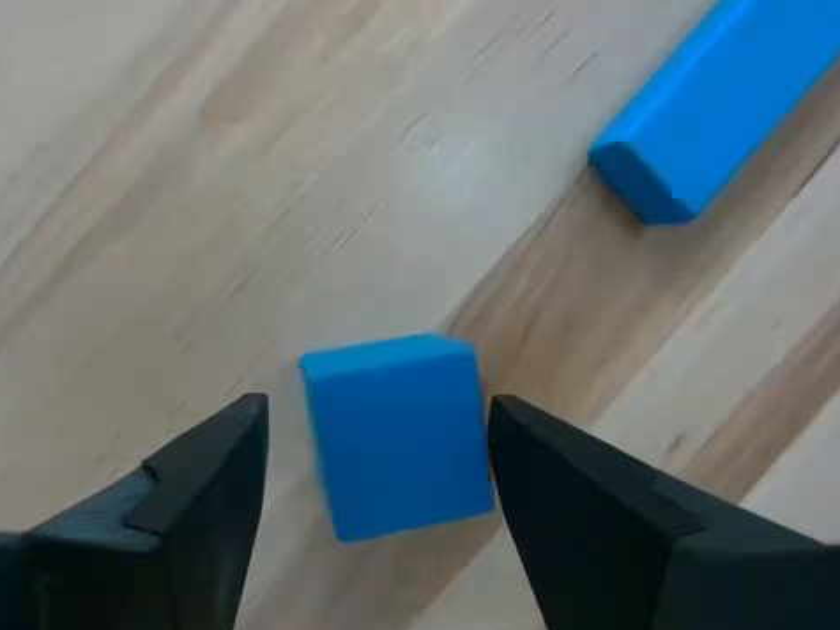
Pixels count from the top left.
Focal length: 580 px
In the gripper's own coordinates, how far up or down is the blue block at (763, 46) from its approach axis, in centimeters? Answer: You'd move 6.9 cm up.
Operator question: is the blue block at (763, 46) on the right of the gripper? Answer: Yes
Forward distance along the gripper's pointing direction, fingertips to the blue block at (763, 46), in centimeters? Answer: That'd be 3.2 cm.
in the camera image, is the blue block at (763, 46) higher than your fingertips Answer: Yes.
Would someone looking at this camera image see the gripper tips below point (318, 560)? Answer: No.
